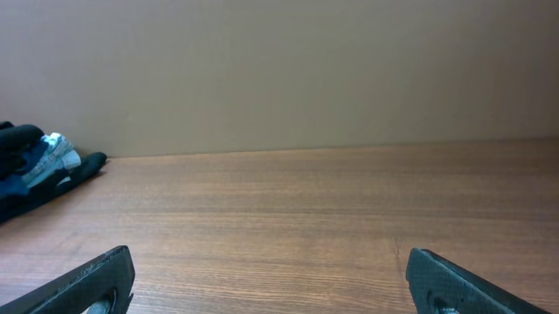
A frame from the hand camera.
From where this photo was taken, how far away is point (410, 56)? [inches] I'd say 20.3 inches.
Please tell me the depth of point (498, 252) as seen from the camera. [inches] The depth is 12.6 inches.
Say which is nearer to the lens: point (357, 247) or point (300, 142). It looks like point (357, 247) is nearer.
the depth at point (408, 234)? [inches] I'd say 14.3 inches.
